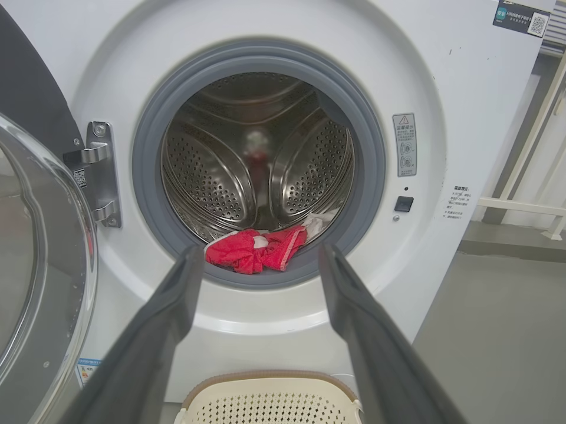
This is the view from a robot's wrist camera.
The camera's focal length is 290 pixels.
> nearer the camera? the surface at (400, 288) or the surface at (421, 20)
The surface at (421, 20).
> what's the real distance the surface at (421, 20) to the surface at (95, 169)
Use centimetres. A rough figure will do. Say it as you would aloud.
Forty centimetres.
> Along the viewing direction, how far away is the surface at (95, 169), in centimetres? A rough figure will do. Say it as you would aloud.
Thirty-three centimetres.
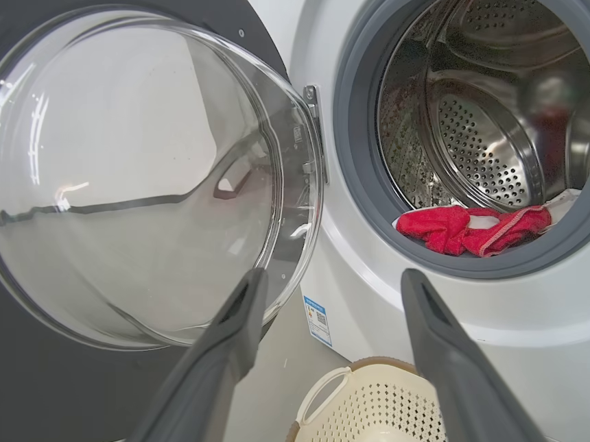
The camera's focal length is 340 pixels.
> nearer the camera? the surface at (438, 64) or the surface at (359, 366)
The surface at (359, 366).
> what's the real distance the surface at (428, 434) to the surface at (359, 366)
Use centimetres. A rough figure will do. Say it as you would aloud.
Fifteen centimetres.
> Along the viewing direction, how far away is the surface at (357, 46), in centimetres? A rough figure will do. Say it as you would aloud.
Thirty-nine centimetres.
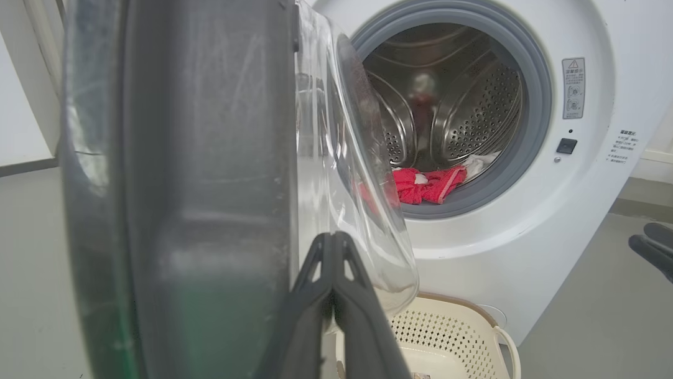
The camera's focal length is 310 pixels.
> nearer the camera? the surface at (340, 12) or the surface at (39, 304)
The surface at (340, 12).
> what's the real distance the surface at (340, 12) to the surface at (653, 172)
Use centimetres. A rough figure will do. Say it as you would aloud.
One hundred sixty-five centimetres.
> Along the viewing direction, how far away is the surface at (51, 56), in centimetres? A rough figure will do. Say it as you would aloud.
One hundred thirty-six centimetres.
